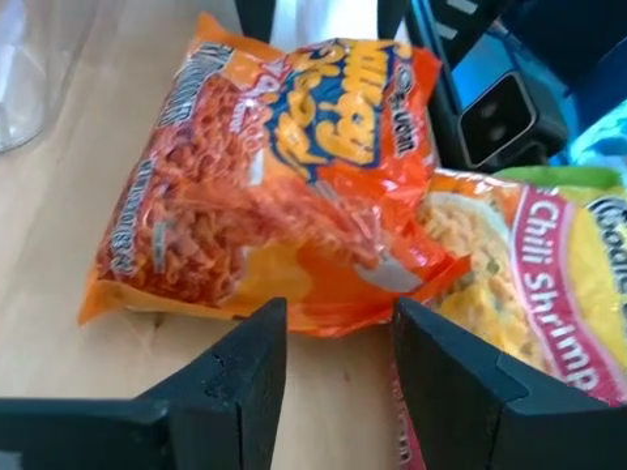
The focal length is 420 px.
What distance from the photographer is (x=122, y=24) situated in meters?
0.205

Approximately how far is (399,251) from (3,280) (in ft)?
0.398

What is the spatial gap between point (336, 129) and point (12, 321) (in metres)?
0.115

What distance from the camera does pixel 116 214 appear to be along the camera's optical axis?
131 mm

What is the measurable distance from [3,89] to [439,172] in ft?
0.574

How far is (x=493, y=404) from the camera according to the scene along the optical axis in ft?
0.199

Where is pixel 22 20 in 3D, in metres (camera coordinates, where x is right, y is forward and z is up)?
(-0.127, 0.180, 0.094)

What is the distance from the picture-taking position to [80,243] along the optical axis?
0.141 metres

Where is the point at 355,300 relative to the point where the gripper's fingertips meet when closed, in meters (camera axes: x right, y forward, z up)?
(0.007, 0.024, -0.001)

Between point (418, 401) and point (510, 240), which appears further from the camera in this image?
point (510, 240)

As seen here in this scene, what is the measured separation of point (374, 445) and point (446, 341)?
0.088 m

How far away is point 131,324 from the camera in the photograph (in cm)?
13.4

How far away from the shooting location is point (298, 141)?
13.3 cm

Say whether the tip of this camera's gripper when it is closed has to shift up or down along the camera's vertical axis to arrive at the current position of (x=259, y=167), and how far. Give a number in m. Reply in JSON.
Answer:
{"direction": "up", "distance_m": 0.040}

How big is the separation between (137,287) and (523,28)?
3306mm

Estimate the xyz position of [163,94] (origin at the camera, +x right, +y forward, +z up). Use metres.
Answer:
(-0.069, 0.192, 0.064)

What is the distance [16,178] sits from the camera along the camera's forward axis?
5.62 inches

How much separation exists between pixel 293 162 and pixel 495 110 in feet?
0.513

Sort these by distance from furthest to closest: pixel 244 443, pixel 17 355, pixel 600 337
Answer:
pixel 600 337, pixel 17 355, pixel 244 443

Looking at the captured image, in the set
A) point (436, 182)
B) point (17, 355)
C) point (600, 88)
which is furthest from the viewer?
point (600, 88)

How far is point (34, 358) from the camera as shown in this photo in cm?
11.8

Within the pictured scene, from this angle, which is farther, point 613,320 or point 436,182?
point 436,182

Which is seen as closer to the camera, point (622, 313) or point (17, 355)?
point (17, 355)

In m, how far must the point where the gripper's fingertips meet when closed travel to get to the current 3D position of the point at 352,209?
0.035

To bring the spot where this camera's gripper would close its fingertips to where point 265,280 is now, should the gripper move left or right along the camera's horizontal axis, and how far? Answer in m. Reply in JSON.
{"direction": "left", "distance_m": 0.021}

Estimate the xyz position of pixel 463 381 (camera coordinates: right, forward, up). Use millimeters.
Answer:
(24, 69, -24)

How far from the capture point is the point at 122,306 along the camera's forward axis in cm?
12.8
